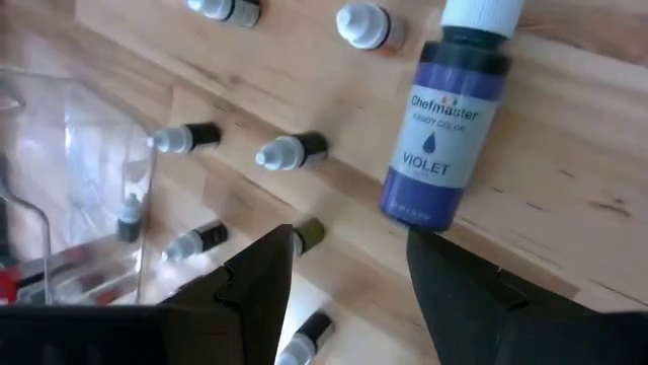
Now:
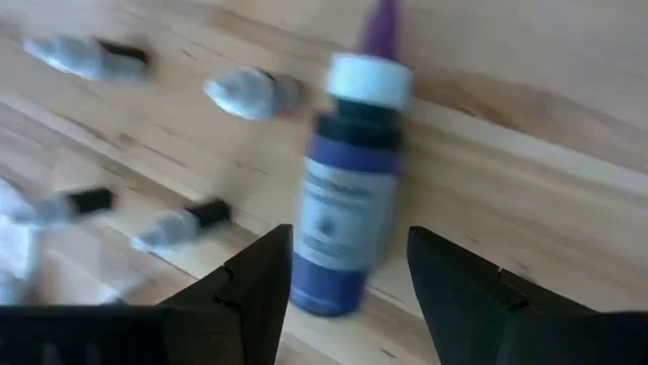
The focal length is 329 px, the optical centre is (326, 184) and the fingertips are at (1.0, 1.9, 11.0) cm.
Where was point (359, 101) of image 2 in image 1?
[474, 28]
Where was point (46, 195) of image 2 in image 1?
[162, 129]
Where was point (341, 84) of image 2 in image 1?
[458, 12]
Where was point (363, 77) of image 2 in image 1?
[481, 4]
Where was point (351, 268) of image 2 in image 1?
[449, 185]
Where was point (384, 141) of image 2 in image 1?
[492, 67]
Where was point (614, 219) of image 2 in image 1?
out of view
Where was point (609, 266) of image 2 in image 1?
out of view
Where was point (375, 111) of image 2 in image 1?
[484, 39]
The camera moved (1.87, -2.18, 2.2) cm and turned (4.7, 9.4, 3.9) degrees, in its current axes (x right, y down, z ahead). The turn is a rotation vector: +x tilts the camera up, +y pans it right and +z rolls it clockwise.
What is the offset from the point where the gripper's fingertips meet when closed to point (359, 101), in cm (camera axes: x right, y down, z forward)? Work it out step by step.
In image 1: (474, 28)
Lens distortion: small
With the camera's turn undone = (474, 28) rotated by (-4.7, -9.4, -3.9) degrees = (400, 60)
Parallax in x = 400 − 359 = 41 px
Pixels from centre = 400 − 326 = 74 px
Depth = (focal length × move right − pixels from centre × move ahead) ÷ parallax = (329 × 1.87 − 74 × 2.2) ÷ 41 = (615.23 − 162.8) ÷ 41 = 452.43 ÷ 41 = 11.0 cm
Right of the camera = (x − centre x) × depth ÷ focal length = (359 − 326) × 11.0 ÷ 329 = 1.1 cm
Down from the camera = (y − centre y) × depth ÷ focal length = (101 − 184) × 11.0 ÷ 329 = -2.8 cm
Offset = (right, down, depth) − fingertips = (1.1, -2.8, 11.0) − (1.0, 1.9, 11.0) = (0.1, -4.7, 0.0) cm
Is that point where the fingertips would close? no
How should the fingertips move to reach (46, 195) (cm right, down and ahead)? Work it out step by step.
In image 1: (162, 129)
Lens distortion: too large to triangulate
Estimated depth ≈ 25.0 cm
Right of the camera ≈ -21.7 cm
Down from the camera ≈ 0.8 cm
Offset = (right, down, depth) − fingertips = (-21.7, 0.8, 25.0) − (1.0, 1.9, 11.0) = (-22.7, -1.1, 14.0) cm
Is that point where the fingertips would close? no
